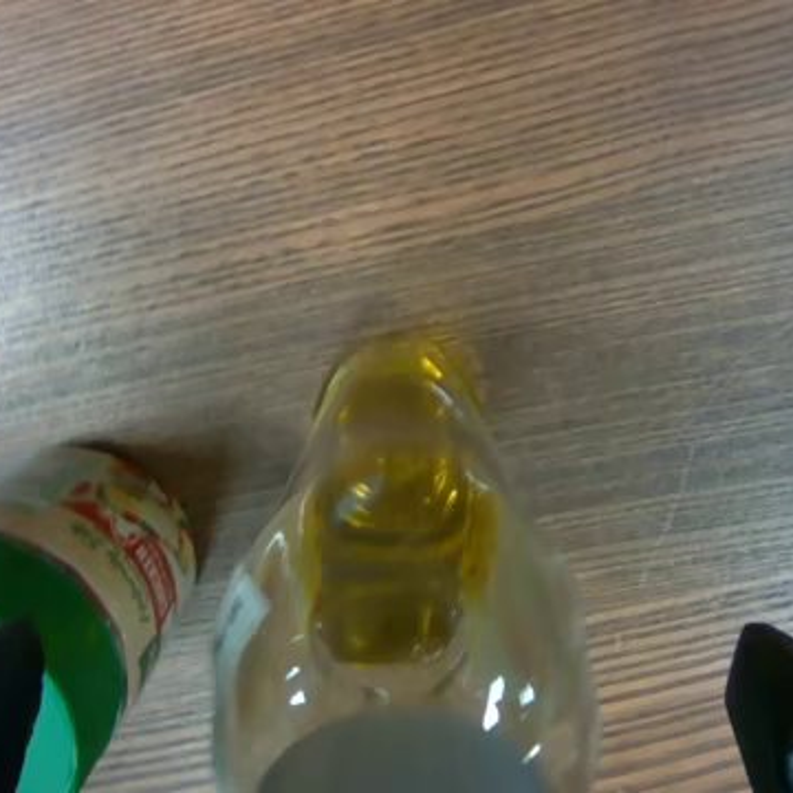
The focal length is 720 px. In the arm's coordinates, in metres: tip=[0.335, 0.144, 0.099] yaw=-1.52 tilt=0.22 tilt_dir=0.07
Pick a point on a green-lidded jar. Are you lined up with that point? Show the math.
Green-lidded jar: pixel (56, 549)
Spot straight below the gripper: (388, 435)
Gap right in the image ≈ -0.070 m
Gap up in the image ≈ -0.009 m
Image right, in the arm's axes = (cos(yaw), sin(yaw)) = (cos(-1.52), sin(-1.52)) = (0.051, -0.999)
Image up, in the arm's axes = (-sin(yaw), cos(yaw)) = (0.999, 0.051)
Move = gap right × image right + gap up × image up = -0.070 × (0.051, -0.999) + (-0.009) × (0.999, 0.051) = (-0.013, 0.069) m
Goal = tip + move = (0.335, 0.144) + (-0.013, 0.069) = (0.322, 0.213) m
Distance to move = √((-0.013)² + 0.069²) = 0.070 m
Lined up (within 0.02 m)? 0.070 ≥ 0.02, so no
